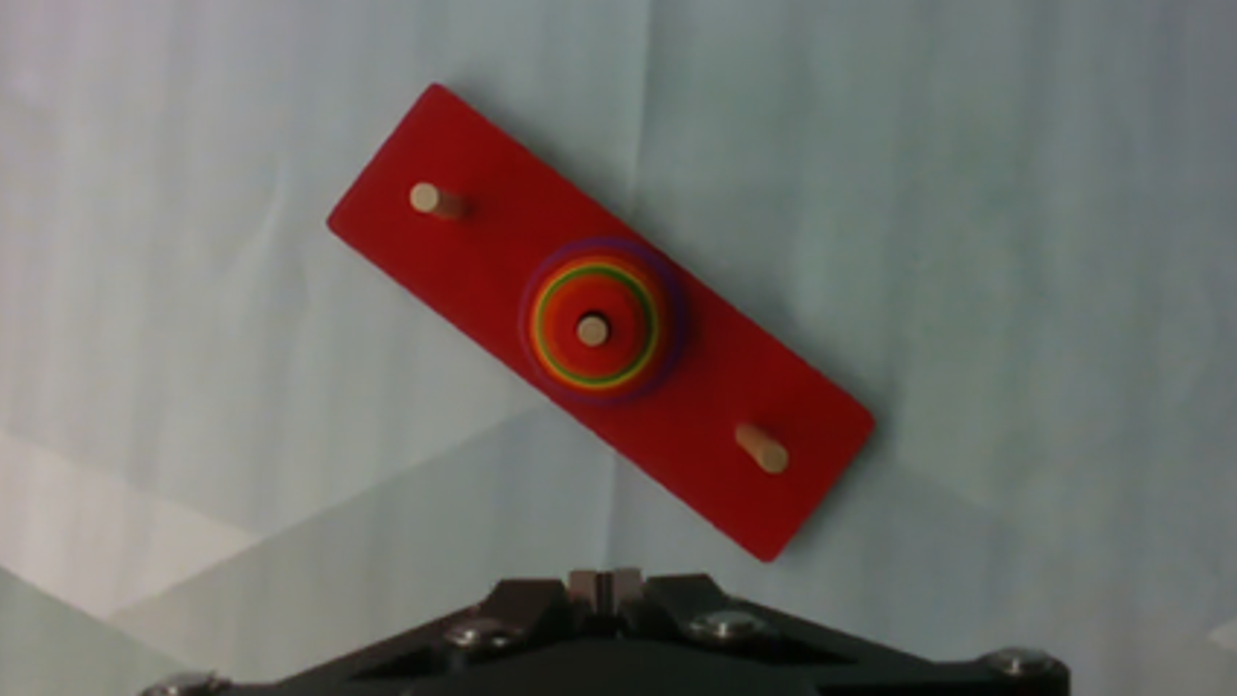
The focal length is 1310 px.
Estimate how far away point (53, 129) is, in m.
0.43
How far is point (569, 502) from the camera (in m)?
0.42
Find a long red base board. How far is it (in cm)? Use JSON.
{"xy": [467, 260], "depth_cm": 41.6}
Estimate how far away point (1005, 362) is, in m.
0.43
